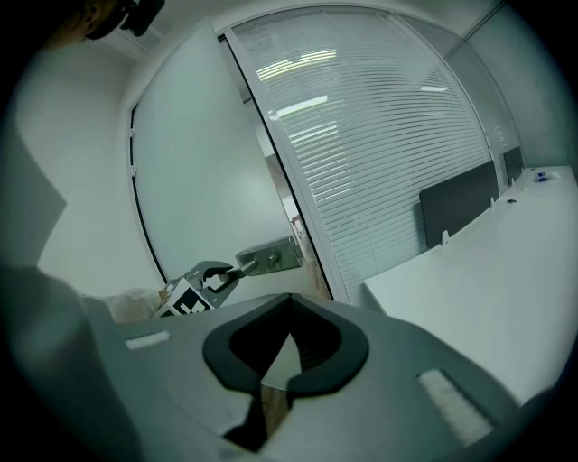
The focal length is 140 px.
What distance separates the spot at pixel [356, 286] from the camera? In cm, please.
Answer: 48.7 centimeters
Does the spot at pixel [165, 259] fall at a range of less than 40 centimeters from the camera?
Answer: no
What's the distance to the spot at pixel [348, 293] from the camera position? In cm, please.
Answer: 49.2 centimeters
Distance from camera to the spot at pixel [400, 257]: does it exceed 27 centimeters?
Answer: yes
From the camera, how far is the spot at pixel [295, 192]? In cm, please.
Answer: 43.8 centimeters
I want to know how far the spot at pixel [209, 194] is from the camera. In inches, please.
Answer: 19.4 inches
